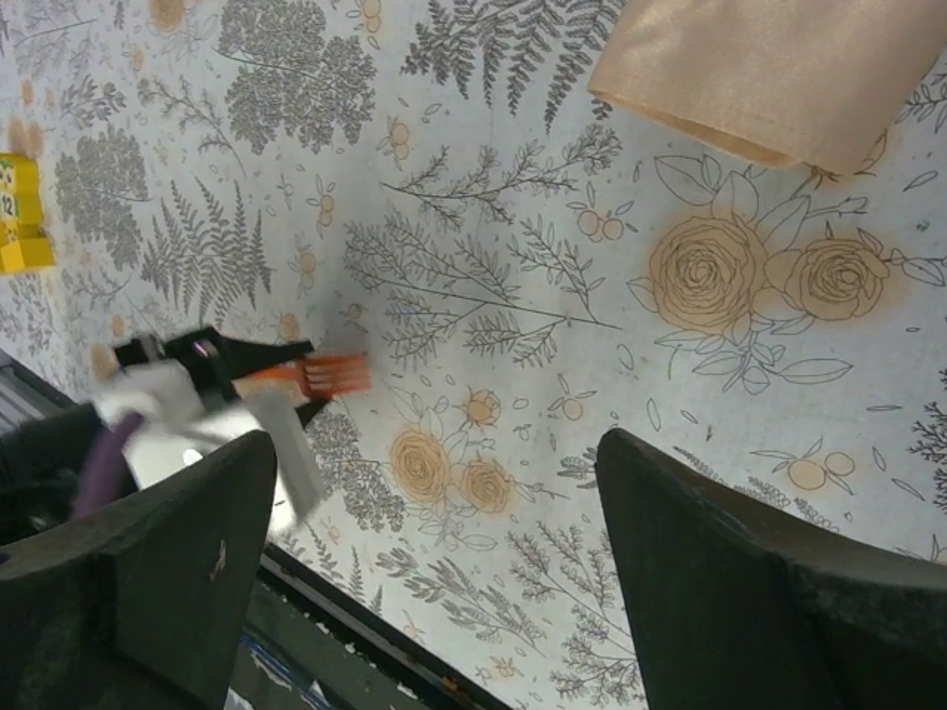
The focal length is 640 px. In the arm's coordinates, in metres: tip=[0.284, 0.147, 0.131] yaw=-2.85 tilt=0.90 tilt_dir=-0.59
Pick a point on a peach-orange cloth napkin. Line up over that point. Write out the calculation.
Peach-orange cloth napkin: pixel (784, 77)
Where the gripper would land: (648, 352)
Offset right in the picture ≈ 0.044 m
Offset up in the picture ≈ 0.089 m
Picture right, in the arm's axes = (cos(yaw), sin(yaw)) = (cos(-2.85), sin(-2.85)) = (-0.958, -0.287)
Picture up, in the arm's axes = (-sin(yaw), cos(yaw)) = (0.287, -0.958)
Move = offset right · picture right + offset up · picture up = 0.044 · (-0.958, -0.287) + 0.089 · (0.287, -0.958) = (-0.017, -0.098) m
New position = tip + move = (0.284, 0.147) + (-0.017, -0.098) = (0.267, 0.049) m
Length of the move = √((-0.017)² + (-0.098)²) = 0.099 m
Already lined up (within 0.02 m)? 0.099 ≥ 0.02, so no
